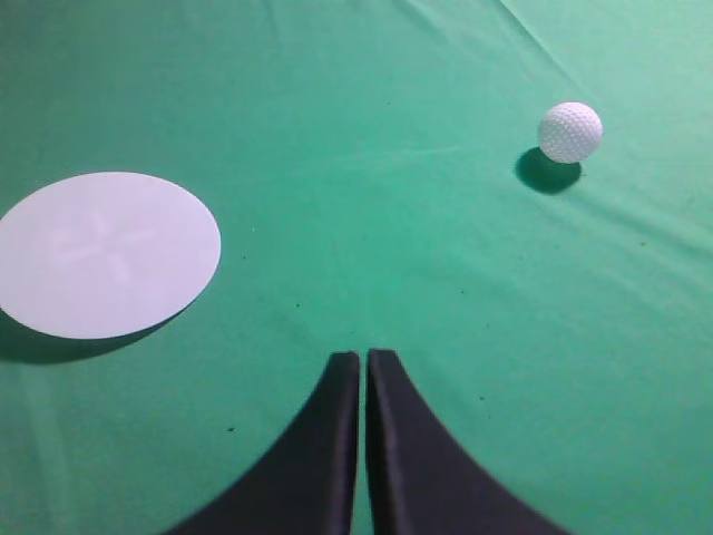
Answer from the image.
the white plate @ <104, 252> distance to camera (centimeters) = 30.1
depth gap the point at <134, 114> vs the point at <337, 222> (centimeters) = 6.3
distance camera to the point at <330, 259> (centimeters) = 31.5
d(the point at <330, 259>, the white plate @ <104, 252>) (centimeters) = 12.3
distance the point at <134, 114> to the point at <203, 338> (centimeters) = 20.4
